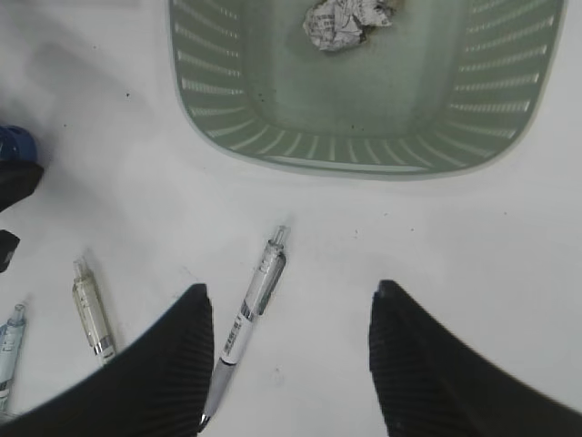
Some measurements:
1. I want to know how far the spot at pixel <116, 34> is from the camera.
27.3cm
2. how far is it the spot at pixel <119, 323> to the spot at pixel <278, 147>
17.7cm
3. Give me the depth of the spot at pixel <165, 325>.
9.3cm
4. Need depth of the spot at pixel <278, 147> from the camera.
21.5cm
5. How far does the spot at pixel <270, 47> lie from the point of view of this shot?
26.2cm
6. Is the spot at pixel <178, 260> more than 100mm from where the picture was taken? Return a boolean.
true
